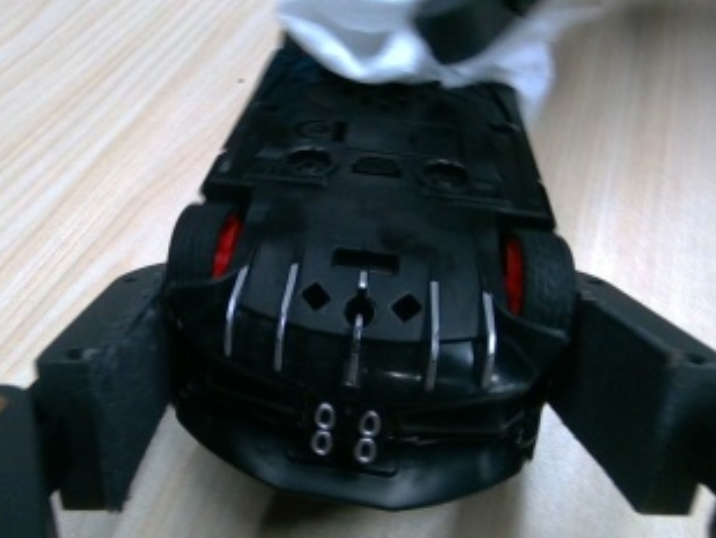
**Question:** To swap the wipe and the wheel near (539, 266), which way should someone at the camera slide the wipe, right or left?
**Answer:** right

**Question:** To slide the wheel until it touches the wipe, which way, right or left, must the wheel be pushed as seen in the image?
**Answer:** left

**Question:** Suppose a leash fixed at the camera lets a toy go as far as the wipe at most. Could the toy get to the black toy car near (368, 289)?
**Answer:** yes

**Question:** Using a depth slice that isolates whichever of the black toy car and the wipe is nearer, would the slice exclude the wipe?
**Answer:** yes

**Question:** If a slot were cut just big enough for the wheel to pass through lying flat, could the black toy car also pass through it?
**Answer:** no

